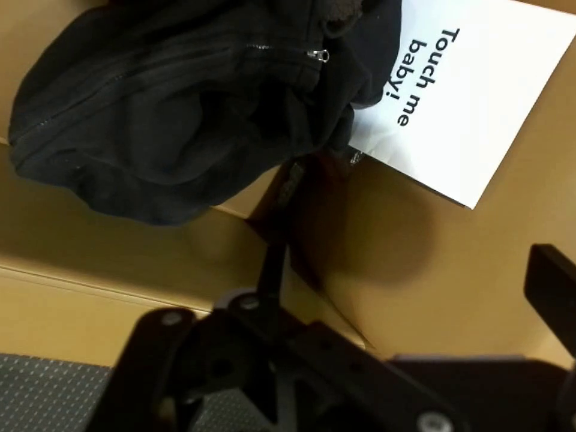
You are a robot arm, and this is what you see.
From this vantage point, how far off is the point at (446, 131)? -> About 50.1 centimetres
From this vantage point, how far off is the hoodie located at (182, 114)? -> About 41.2 centimetres
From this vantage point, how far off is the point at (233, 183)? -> About 45.6 centimetres
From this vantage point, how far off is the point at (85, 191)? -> About 47.0 centimetres
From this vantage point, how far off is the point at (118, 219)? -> About 55.8 centimetres
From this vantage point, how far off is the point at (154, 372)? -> About 9.1 centimetres
